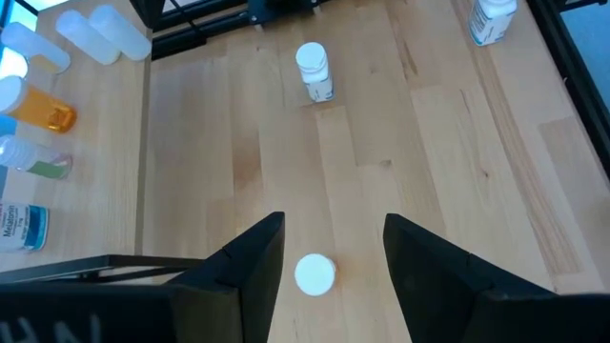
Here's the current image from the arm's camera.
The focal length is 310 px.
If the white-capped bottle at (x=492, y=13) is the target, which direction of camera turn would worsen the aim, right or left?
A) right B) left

B

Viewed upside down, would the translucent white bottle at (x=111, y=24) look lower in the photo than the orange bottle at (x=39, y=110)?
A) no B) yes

B

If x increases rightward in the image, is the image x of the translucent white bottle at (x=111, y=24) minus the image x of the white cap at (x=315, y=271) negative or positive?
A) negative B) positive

A

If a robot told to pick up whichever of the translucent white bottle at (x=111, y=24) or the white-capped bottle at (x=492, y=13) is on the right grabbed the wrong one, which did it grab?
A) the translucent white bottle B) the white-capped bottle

A

